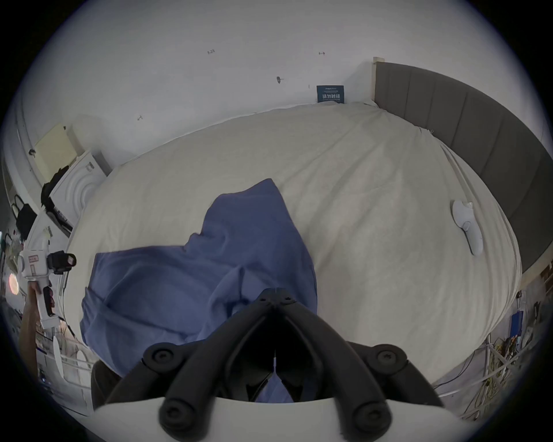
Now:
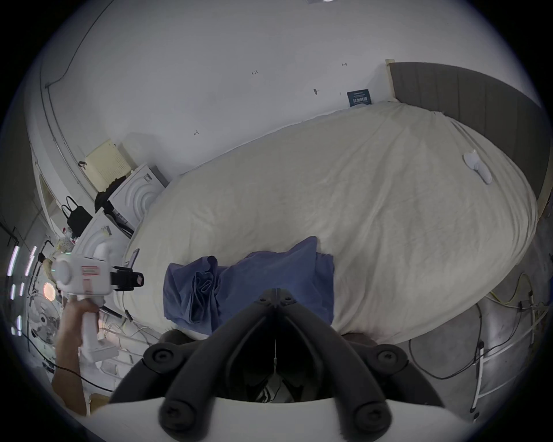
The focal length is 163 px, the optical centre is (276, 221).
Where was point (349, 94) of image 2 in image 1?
[319, 88]
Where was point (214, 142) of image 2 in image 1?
[157, 130]
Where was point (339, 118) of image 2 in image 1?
[296, 115]
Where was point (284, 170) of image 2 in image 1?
[196, 191]
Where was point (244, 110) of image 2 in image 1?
[192, 95]
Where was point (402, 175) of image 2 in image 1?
[353, 235]
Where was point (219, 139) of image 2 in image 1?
[163, 126]
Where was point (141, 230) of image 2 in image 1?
[77, 233]
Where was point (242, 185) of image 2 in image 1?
[152, 204]
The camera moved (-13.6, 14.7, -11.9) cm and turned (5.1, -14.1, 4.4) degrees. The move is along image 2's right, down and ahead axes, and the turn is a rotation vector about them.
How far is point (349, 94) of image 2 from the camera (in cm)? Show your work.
Match in image 1: (319, 88)
Lens distortion: too large to triangulate
Depth by eye ~ 86.3 cm
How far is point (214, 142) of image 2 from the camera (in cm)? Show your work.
Match in image 1: (157, 130)
Lens distortion: too large to triangulate
Depth by eye ~ 120.6 cm
